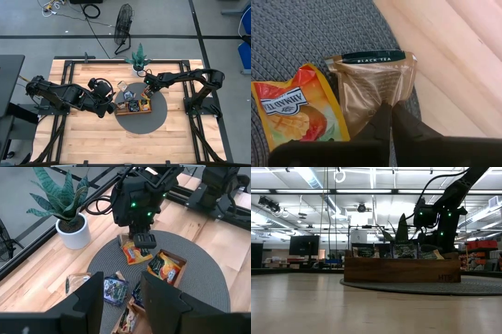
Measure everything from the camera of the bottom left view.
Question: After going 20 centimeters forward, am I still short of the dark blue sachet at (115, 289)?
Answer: Yes.

